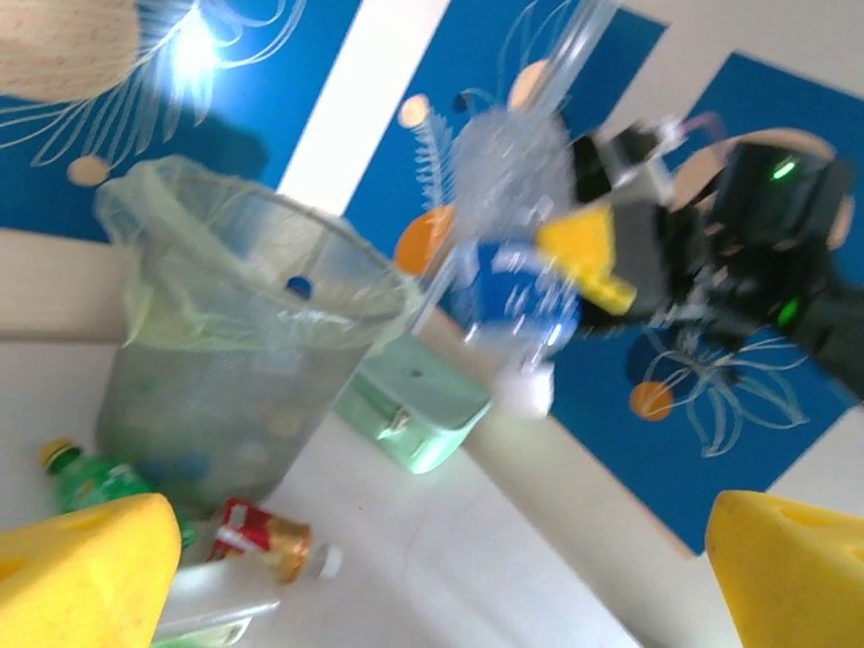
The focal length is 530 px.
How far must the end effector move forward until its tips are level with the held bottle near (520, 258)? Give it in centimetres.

18.7 cm more.

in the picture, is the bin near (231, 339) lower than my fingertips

No.

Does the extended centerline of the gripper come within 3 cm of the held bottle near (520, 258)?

No.

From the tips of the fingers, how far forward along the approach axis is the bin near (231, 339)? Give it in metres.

Roughly 0.303 m ahead of the tips.

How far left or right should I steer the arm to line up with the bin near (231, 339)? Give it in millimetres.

Best guess: 164 mm left.

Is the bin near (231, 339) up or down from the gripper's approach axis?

It's down in the gripper's frame.

